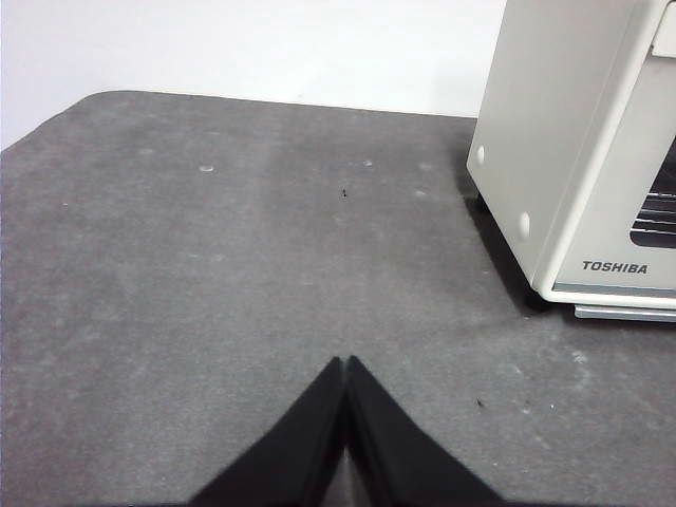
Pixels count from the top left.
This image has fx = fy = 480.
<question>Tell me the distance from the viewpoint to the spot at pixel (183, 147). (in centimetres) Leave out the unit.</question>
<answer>53.2</answer>
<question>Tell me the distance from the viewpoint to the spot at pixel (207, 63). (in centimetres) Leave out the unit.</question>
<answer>66.4</answer>
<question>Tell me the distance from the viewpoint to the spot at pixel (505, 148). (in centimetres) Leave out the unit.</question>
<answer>37.3</answer>
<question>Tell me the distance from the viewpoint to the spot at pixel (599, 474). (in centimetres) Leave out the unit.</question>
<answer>23.7</answer>
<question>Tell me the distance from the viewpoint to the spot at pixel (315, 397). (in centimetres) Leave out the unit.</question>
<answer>9.8</answer>
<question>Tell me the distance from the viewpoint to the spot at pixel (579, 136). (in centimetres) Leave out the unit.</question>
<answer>26.6</answer>
